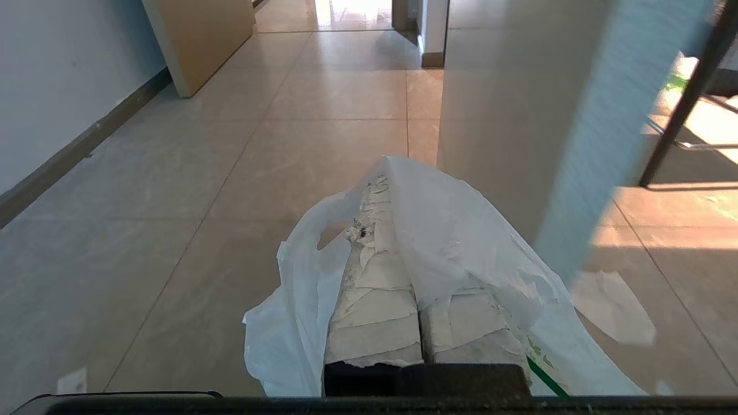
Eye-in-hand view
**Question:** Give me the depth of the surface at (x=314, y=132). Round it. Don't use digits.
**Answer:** One hundred forty-seven centimetres.

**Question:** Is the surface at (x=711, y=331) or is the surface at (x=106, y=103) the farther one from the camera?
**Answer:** The surface at (x=106, y=103).

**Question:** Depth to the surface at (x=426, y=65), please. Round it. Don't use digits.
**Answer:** One hundred ninety-five centimetres.

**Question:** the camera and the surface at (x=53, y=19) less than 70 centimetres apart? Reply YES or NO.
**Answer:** NO.

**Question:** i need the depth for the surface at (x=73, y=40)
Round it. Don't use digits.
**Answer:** One hundred thirty-five centimetres.

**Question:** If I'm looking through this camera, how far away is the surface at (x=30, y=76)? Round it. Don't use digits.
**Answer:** One hundred nineteen centimetres.

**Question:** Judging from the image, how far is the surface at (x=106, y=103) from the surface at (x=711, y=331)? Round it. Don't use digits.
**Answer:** Two hundred seven centimetres.

